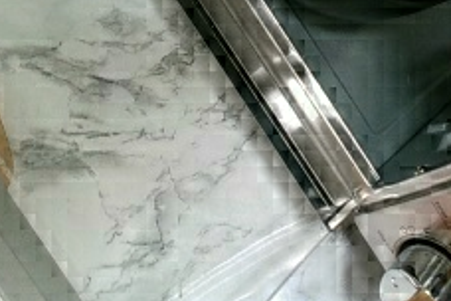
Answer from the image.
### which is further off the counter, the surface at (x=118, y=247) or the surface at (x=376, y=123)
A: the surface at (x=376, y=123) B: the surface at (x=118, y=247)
A

